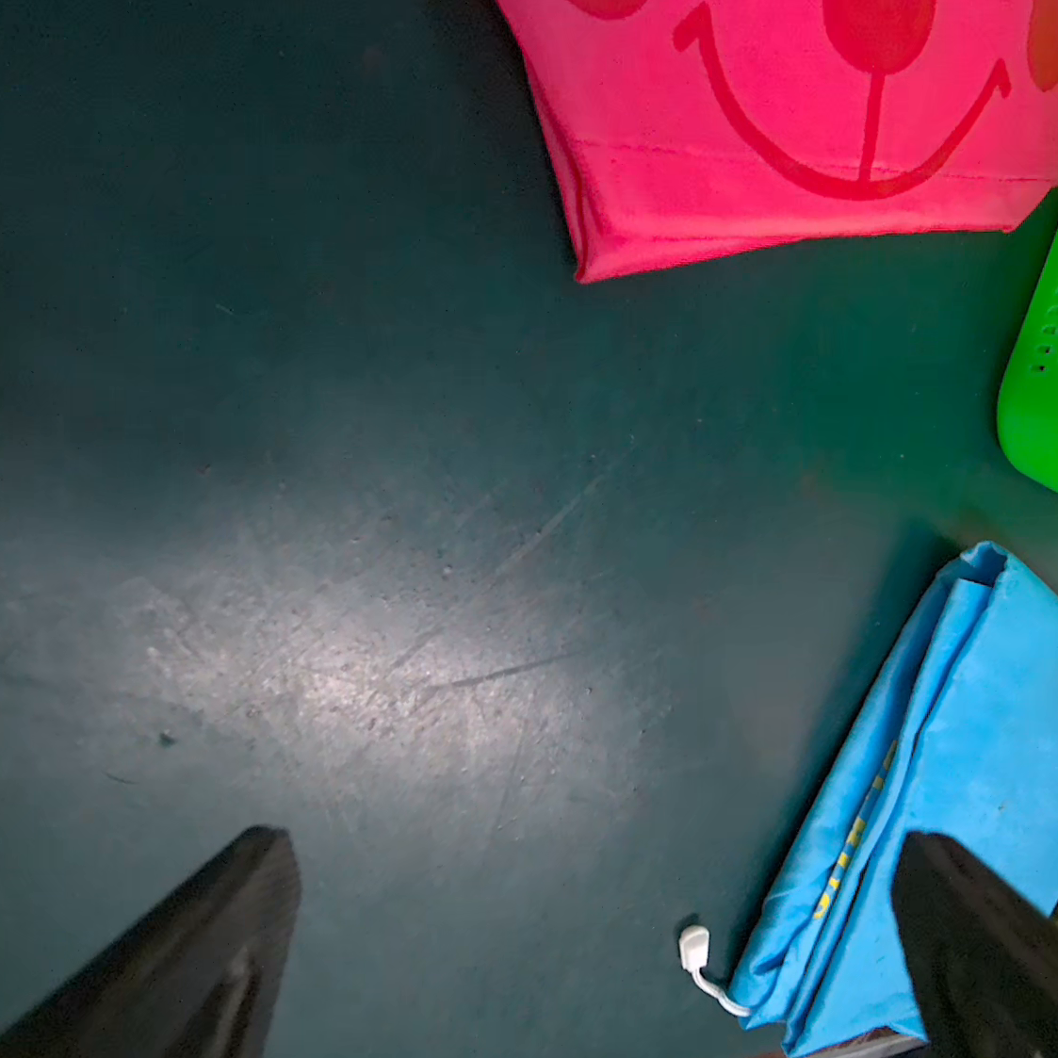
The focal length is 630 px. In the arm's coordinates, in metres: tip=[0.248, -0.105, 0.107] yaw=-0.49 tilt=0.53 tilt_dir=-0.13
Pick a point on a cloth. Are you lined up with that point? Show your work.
Cloth: at (767, 103)
Where the gripper would land: (430, 612)
Error right in the image ~ 0.096 m
Error up in the image ~ 0.126 m
Image right, in the arm's axes = (cos(yaw), sin(yaw)) = (cos(-0.49), sin(-0.49)) = (0.882, -0.471)
Image up, in the arm's axes = (-sin(yaw), cos(yaw)) = (0.471, 0.882)
Move = error right * image right + error up * image up = 0.096 * (0.882, -0.471) + 0.126 * (0.471, 0.882) = (0.144, 0.066) m
Target = tip + move = (0.248, -0.105) + (0.144, 0.066) = (0.392, -0.039) m
Distance to move = sqrt(0.144**2 + 0.066**2) = 0.158 m
Lined up (within 0.02 m)? 0.158 >= 0.02, so no
